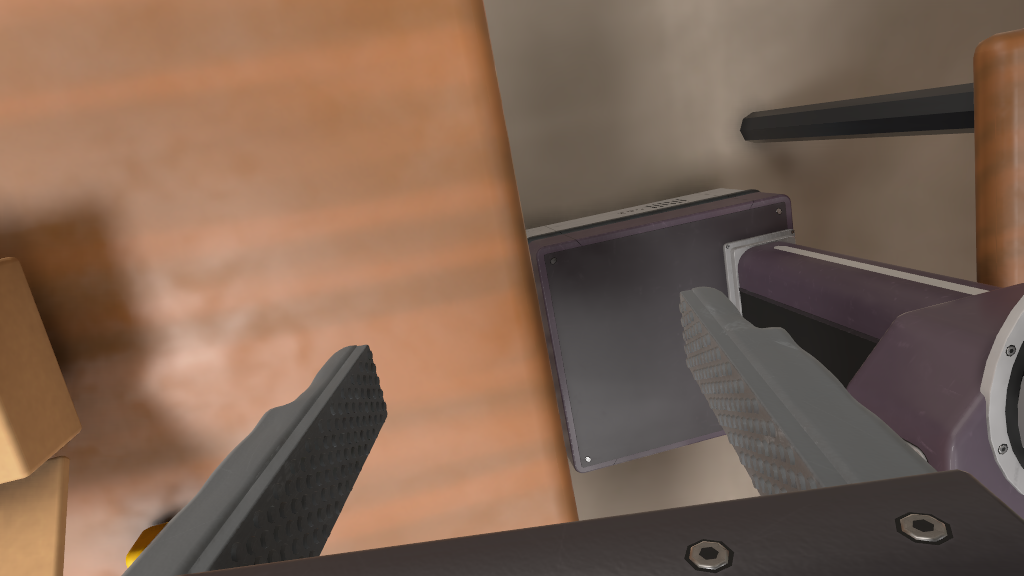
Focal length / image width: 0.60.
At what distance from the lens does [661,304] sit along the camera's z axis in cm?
101.4

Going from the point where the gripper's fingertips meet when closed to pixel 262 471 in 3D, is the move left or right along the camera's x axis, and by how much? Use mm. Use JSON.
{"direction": "left", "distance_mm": 53}

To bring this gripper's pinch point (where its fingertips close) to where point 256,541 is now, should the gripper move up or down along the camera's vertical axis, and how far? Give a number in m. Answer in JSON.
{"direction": "down", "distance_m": 0.024}

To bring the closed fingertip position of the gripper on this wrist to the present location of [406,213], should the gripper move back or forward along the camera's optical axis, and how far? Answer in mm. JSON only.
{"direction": "forward", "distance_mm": 161}

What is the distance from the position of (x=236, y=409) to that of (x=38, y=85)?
0.614 feet

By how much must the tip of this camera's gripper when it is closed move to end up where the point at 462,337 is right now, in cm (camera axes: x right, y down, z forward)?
(-3.3, 0.9, 18.0)

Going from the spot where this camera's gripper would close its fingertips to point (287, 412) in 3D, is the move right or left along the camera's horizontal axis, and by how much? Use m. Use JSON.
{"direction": "left", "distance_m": 0.057}

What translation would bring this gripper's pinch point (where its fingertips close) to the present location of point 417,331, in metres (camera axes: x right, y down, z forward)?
(-0.059, 0.005, 0.175)

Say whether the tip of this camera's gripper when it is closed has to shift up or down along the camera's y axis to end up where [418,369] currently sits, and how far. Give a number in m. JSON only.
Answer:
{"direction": "down", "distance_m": 0.027}

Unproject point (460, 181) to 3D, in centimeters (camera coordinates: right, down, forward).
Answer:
(-2.8, -5.9, 34.7)

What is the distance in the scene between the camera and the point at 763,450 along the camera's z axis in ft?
0.369

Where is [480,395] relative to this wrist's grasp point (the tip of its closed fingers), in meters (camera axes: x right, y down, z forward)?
(-0.023, 0.044, 0.189)

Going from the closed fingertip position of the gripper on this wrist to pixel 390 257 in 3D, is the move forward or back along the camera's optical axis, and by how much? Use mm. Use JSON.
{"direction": "forward", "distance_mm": 164}

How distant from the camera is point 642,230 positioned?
0.984m

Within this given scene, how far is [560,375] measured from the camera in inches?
39.67

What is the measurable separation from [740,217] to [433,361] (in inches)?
30.72

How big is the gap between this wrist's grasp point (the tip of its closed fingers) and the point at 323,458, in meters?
0.067

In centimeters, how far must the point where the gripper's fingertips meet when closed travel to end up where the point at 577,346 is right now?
82.7

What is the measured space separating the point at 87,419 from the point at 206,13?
221 millimetres

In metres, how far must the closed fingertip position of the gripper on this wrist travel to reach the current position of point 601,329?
0.832
